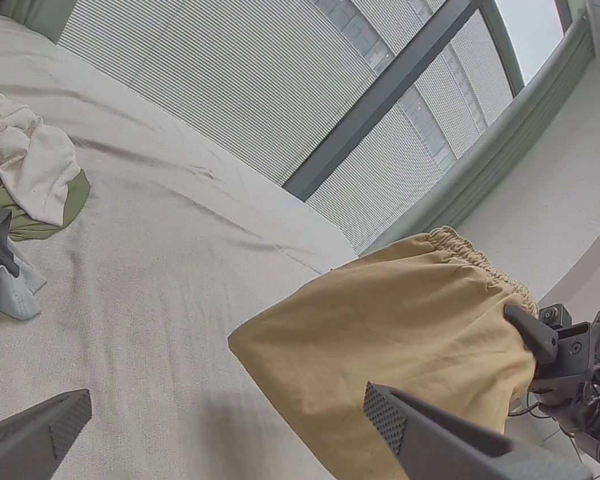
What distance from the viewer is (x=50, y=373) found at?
0.173 metres

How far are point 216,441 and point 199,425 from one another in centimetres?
2.6

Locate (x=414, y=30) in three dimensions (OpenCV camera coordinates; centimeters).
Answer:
(66.2, -108.5, 136.7)

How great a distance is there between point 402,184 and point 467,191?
1.570 feet

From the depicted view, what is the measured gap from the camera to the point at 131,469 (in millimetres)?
173

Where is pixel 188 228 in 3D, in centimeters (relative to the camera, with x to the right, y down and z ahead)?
(-20.1, -2.3, 50.9)

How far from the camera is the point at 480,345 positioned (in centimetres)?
20.3

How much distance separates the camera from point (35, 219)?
0.803 ft

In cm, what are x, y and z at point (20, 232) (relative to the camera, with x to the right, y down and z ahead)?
(-29.7, -1.1, 22.3)

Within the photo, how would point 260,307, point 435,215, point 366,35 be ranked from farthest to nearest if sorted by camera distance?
point 435,215, point 366,35, point 260,307

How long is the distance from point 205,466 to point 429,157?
6.262 ft

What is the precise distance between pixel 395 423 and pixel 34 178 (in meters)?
0.411

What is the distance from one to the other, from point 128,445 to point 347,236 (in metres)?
1.762

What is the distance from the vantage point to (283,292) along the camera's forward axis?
613mm

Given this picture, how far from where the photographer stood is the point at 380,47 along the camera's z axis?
1.360 m

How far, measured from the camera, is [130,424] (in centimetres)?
20.2

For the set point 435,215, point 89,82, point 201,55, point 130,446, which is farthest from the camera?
point 435,215

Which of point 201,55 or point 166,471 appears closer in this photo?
point 166,471

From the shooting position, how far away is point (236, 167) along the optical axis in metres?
1.098

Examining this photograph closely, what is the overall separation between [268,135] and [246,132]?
0.118m

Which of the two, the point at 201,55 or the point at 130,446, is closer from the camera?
the point at 130,446

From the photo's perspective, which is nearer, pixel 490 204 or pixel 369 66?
pixel 369 66

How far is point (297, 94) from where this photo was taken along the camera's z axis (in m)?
1.338
